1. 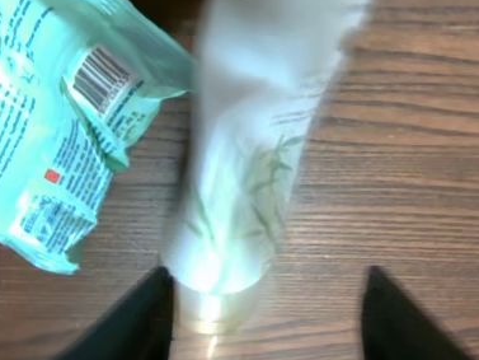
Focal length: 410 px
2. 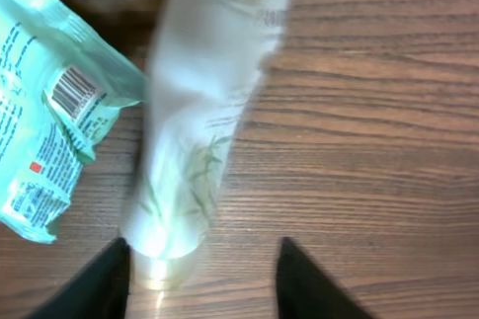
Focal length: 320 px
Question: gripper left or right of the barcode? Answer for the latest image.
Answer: right

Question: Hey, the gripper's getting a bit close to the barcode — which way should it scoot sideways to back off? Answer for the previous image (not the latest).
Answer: right

